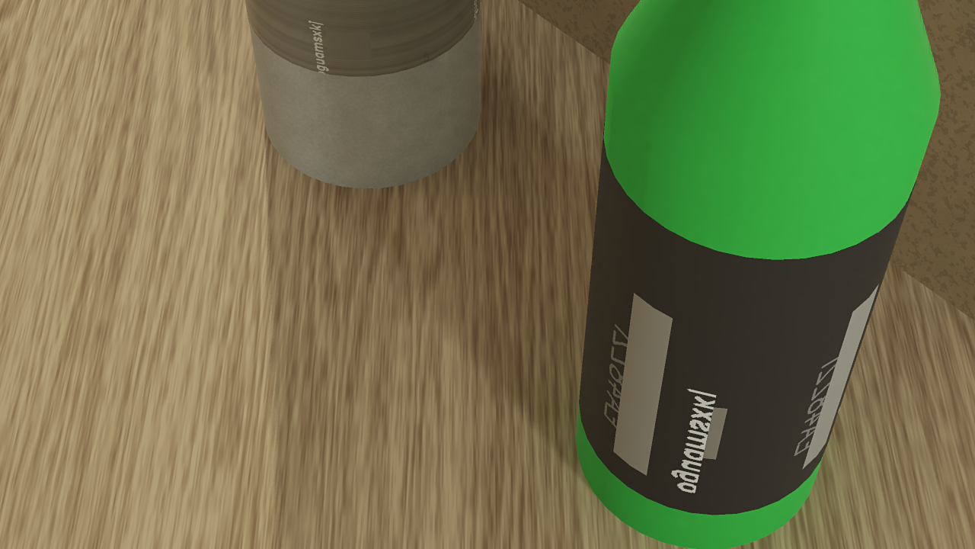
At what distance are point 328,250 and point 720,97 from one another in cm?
16.6

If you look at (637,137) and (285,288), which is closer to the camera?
(637,137)

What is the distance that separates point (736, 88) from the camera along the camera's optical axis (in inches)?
8.81

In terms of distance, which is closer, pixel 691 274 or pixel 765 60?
pixel 765 60

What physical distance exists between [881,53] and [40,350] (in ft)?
0.714

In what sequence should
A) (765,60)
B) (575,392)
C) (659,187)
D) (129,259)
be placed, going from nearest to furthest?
1. (765,60)
2. (659,187)
3. (575,392)
4. (129,259)

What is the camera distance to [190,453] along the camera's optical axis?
0.333 m

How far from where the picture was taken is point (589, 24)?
16.25 inches

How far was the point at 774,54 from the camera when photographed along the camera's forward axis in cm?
22.0

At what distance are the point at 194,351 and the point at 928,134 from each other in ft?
0.613

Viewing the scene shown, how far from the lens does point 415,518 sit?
32.2 centimetres

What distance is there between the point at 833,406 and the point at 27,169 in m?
0.222

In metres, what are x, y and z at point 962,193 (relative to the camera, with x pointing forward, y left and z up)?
(0.338, -0.110, 0.019)

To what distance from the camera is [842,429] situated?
1.107 ft

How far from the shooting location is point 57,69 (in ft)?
1.357

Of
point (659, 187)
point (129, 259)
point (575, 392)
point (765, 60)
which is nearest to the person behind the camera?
point (765, 60)

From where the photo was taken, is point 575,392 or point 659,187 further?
point 575,392

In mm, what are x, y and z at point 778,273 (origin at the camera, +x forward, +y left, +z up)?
(244, -49, 0)

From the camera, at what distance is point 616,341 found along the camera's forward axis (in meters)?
0.281

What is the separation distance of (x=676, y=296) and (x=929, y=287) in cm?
13.2

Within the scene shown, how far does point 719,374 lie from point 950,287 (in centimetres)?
11.6

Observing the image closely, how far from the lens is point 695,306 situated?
0.255 meters

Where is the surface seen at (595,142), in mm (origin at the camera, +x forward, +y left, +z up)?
(396, -29, 36)
